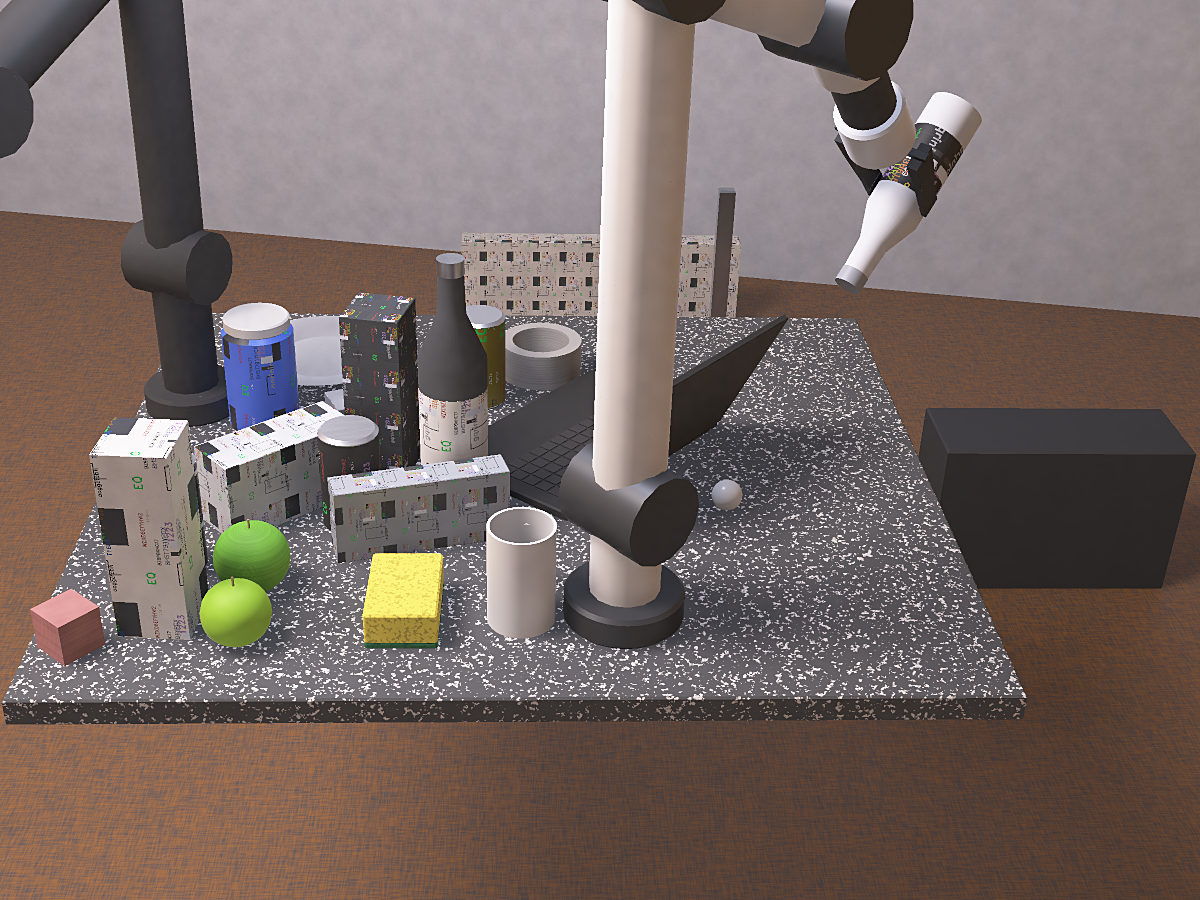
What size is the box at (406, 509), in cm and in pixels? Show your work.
Physical span ≈ 19.5 cm
Opposite edges: (330, 520), (509, 496)
Span in the image = √((509 − 330)² + (520 − 496)²) = 181 px
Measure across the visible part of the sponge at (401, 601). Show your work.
Physical span ≈ 7.5 cm
Opposite edges: (365, 601), (441, 601)
Span in the image = 441 − 365 = 76 px
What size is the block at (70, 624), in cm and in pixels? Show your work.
Physical span ≈ 6.9 cm
Opposite edges: (36, 642), (99, 611)
Span in the image = √((99 − 36)² + (642 − 611)²) = 70 px
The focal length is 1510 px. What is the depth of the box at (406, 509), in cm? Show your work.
Depth = focal length × physical span / span in the image = 1510 × 19.5 / 181 = 162.7 cm
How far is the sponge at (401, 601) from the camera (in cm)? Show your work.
Depth = focal length × physical span / span in the image = 1510 × 7.5 / 76 = 149.0 cm
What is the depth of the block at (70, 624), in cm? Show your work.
Depth = focal length × physical span / span in the image = 1510 × 6.9 / 70 = 148.8 cm
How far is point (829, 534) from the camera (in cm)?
170.3
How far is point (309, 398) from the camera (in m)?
1.949
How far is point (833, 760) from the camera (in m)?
2.565
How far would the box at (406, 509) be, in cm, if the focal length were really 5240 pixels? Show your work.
Depth = focal length × physical span / span in the image = 5240 × 19.5 / 181 = 564.5 cm
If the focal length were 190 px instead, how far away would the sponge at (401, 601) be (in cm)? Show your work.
Depth = focal length × physical span / span in the image = 190 × 7.5 / 76 = 18.8 cm
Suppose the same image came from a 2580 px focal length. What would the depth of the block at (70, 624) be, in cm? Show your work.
Depth = focal length × physical span / span in the image = 2580 × 6.9 / 70 = 254.3 cm
